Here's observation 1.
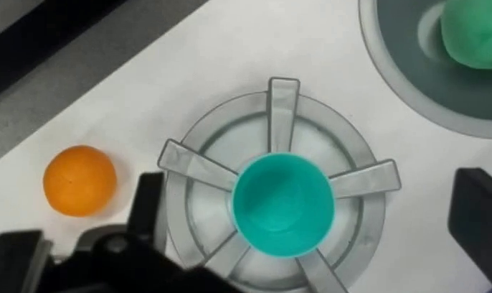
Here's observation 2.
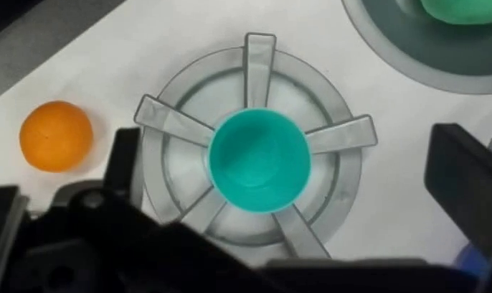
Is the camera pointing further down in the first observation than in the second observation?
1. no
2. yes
1.
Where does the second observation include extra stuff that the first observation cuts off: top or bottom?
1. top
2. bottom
2.
